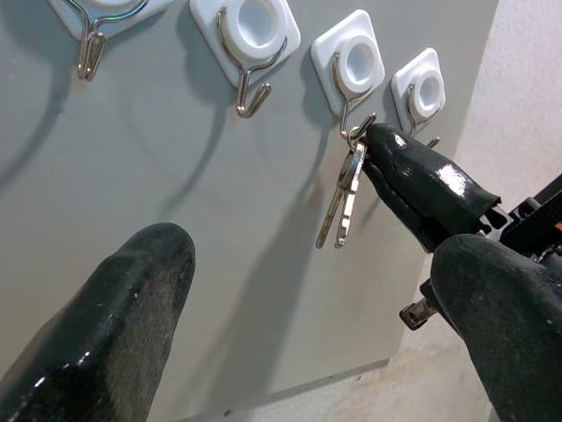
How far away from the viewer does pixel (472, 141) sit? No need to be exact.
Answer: 31cm.
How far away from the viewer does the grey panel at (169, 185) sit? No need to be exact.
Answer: 17cm.
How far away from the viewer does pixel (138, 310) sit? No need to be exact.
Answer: 7cm.
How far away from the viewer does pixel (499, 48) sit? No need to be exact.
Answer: 29cm.
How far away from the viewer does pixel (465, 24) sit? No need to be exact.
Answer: 25cm.
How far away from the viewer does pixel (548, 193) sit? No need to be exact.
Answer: 16cm.
